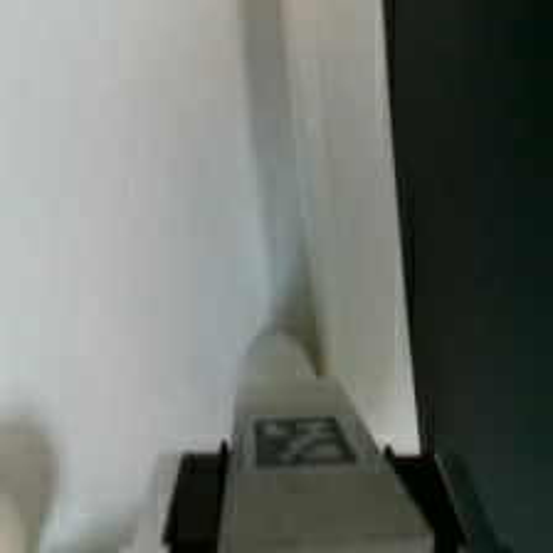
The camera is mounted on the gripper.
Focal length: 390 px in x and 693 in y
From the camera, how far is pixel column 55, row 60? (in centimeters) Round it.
13 centimeters
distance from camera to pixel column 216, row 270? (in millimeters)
144 millimeters
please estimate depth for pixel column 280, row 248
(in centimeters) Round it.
15 centimeters
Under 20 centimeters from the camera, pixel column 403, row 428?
yes
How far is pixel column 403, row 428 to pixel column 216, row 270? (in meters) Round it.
0.07 meters
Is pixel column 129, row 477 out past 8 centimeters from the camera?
yes
